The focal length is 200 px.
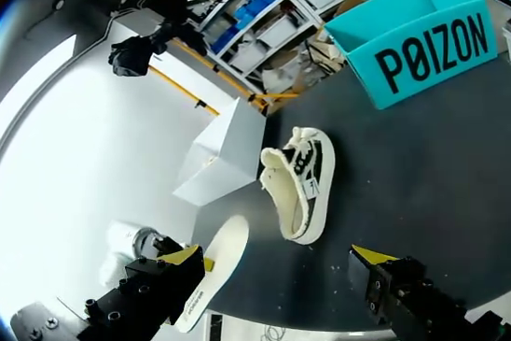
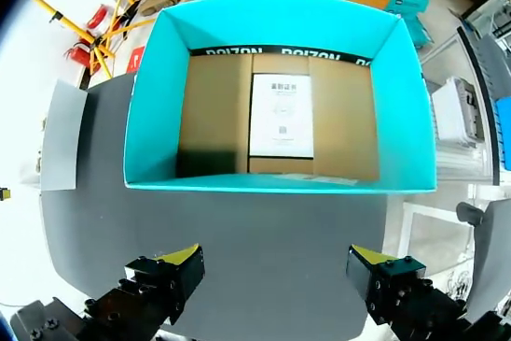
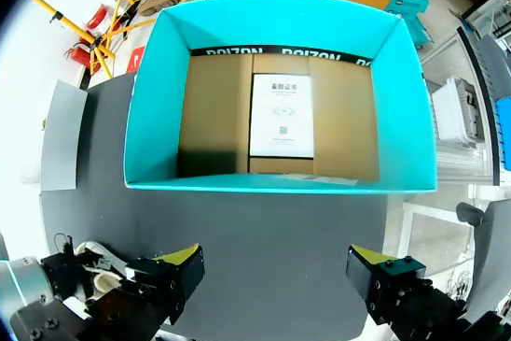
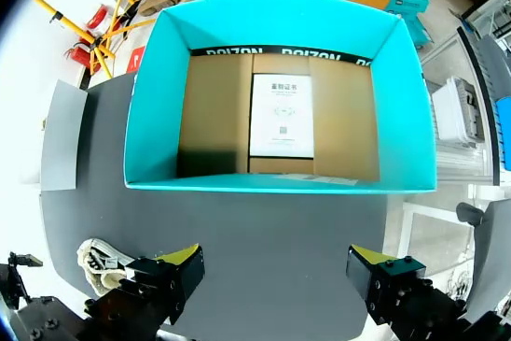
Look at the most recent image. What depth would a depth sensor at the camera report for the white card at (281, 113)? Maybe 0.347 m.
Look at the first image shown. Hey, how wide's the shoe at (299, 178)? Somewhere near 0.138 m.
